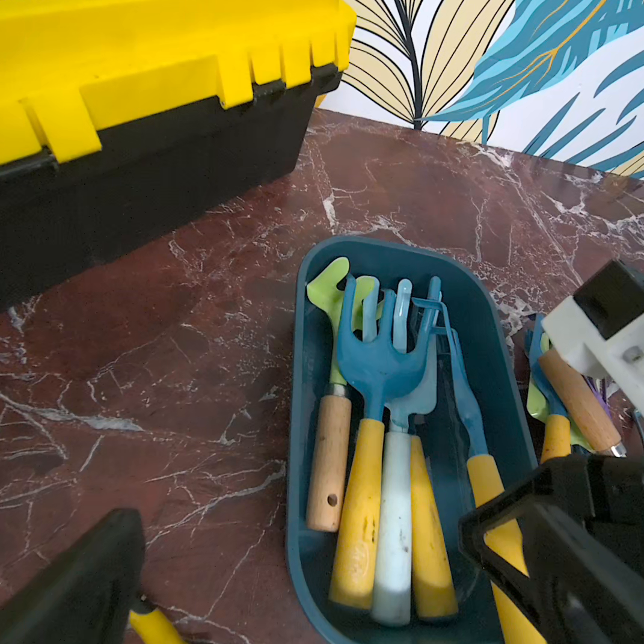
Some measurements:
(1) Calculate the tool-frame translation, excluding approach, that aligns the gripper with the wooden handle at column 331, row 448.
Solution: Left: 1 mm / down: 120 mm.
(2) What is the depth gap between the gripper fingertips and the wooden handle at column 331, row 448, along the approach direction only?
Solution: 136 mm.
